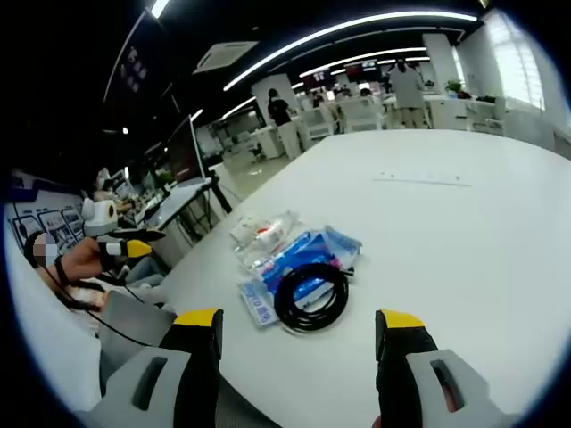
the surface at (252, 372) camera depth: 20 centimeters
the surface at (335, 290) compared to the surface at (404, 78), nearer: the surface at (335, 290)
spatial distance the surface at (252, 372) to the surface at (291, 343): 7 centimeters
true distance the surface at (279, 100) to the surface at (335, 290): 375 centimeters
